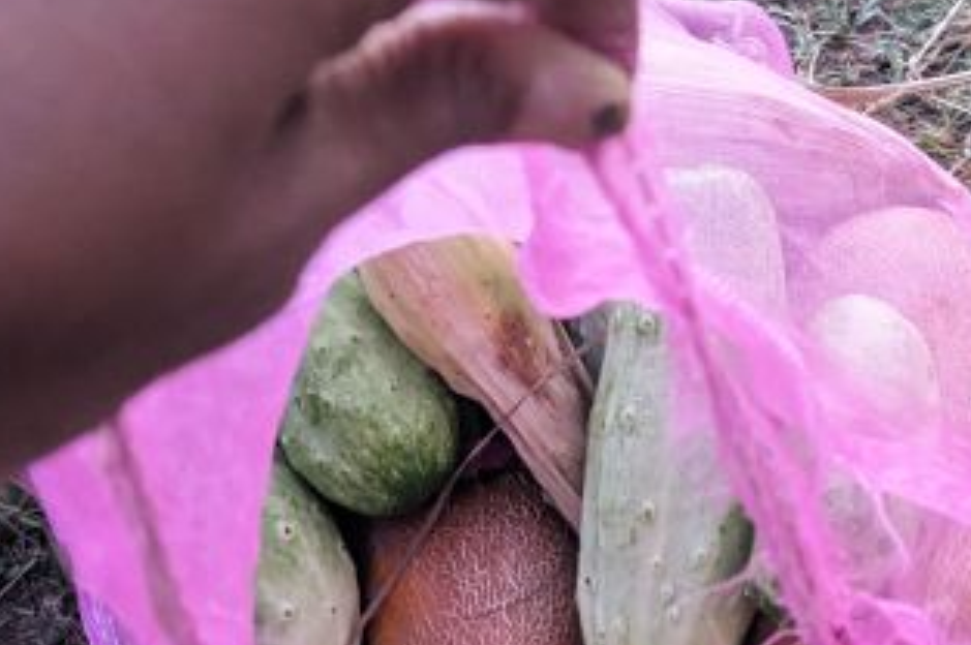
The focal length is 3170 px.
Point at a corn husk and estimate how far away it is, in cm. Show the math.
Location: (491, 351)
Edge pixels: (411, 243), (578, 525)
Size in the image = √((578 - 411)² + (525 - 243)²) = 328 px
True size ≈ 11.9 cm
Distance = focal length · true size / size in the image = 3170 · 11.9 / 328 = 115.0 cm
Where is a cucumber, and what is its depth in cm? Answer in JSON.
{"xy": [656, 528], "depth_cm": 108.0}
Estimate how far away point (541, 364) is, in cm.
115.5
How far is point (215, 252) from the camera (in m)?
0.67
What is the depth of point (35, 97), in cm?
64.6
